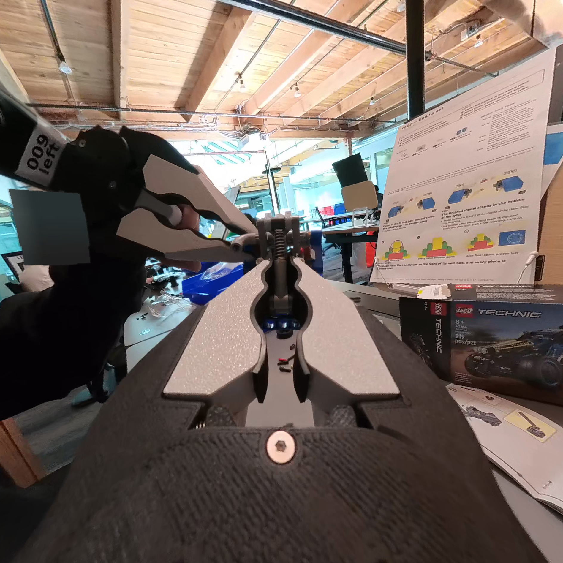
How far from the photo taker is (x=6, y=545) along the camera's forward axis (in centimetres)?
22.1

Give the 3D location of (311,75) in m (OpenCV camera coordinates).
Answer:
(0.563, -3.964, 4.609)

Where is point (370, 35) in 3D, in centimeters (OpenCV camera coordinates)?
(115.6, -322.3, 314.2)

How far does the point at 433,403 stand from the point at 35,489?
0.554 m

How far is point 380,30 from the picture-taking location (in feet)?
12.226

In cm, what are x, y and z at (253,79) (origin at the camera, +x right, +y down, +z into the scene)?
(-52.7, -370.0, 437.8)

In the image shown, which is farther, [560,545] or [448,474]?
[560,545]

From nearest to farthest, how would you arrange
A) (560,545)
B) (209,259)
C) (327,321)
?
(327,321)
(209,259)
(560,545)

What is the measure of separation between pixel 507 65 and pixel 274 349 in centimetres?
744.7

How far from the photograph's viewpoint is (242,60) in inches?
148.79

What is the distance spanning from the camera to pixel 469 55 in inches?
183.44

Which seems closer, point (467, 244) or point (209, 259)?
point (209, 259)

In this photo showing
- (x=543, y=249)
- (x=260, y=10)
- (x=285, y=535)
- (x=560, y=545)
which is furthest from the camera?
(x=260, y=10)

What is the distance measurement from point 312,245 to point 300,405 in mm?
330

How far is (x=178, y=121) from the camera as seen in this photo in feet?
16.148

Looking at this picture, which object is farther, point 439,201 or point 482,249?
point 439,201

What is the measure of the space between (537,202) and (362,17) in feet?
15.528

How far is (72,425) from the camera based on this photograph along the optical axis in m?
1.528

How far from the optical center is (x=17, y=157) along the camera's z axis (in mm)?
144

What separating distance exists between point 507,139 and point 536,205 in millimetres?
144

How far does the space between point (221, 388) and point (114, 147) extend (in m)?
0.195

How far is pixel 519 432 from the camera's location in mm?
281

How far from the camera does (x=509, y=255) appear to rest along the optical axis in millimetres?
391
